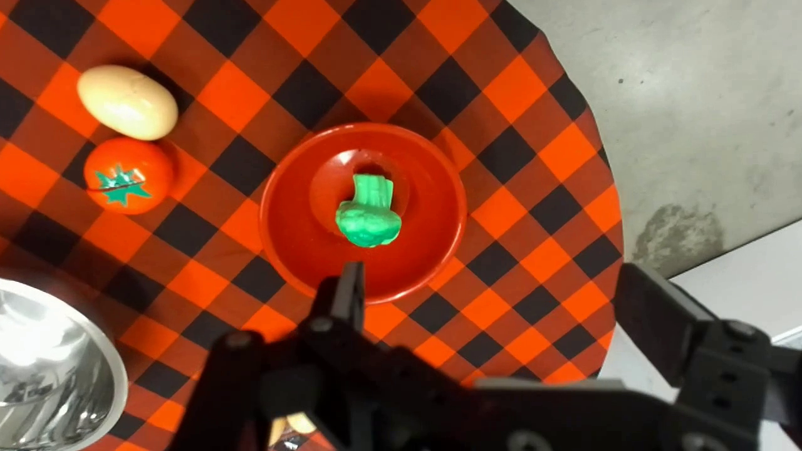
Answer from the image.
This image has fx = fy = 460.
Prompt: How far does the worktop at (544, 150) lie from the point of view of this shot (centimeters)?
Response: 41.2 cm

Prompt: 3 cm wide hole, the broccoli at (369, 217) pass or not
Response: no

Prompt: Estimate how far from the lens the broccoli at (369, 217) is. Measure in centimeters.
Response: 36.6 cm

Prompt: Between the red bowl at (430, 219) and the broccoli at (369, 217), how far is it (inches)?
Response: 2.4 in

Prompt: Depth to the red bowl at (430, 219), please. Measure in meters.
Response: 0.402 m

